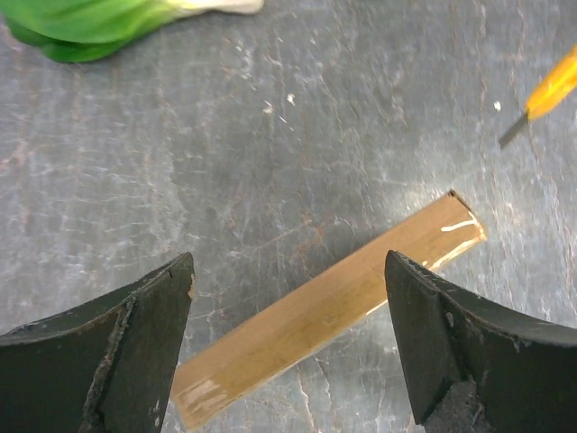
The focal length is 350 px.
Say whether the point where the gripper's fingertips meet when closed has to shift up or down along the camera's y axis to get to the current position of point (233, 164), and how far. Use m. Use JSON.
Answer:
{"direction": "up", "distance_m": 0.070}

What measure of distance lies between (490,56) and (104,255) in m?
0.427

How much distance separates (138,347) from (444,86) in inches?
14.07

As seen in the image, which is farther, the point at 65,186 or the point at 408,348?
the point at 65,186

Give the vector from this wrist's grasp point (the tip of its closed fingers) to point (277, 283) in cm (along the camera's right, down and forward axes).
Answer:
(-1.3, 4.2, 18.0)

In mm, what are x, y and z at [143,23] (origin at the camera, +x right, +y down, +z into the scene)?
(-141, -181, 328)

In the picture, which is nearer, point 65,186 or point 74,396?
point 74,396

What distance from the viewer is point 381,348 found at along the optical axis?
0.320 meters

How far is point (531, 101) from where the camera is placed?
0.493 feet

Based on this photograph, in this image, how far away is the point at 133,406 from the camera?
0.091 meters

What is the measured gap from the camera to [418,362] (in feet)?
0.369

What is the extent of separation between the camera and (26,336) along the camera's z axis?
6.8 cm

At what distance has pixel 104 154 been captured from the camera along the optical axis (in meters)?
0.346

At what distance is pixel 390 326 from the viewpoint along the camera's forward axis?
1.059ft

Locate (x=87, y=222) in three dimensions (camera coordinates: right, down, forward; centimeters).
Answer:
(-20.0, 0.5, 33.9)

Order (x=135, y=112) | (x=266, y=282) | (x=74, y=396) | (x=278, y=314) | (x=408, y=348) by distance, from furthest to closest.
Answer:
(x=135, y=112), (x=266, y=282), (x=278, y=314), (x=408, y=348), (x=74, y=396)

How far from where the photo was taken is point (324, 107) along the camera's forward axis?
1.139 ft

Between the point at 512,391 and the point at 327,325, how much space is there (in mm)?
131

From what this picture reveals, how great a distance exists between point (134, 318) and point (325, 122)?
29.0cm

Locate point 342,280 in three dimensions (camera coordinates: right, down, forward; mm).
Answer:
(27, 36, 199)

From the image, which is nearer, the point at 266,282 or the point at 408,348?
the point at 408,348

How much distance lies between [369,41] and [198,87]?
178 mm

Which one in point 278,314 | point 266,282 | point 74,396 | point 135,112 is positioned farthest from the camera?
point 135,112

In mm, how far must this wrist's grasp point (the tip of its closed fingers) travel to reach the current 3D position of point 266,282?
186

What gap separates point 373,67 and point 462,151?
0.120 metres

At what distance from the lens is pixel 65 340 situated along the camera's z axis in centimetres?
6.5

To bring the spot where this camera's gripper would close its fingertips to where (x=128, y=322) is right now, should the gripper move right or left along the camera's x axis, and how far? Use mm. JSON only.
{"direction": "left", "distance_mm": 39}
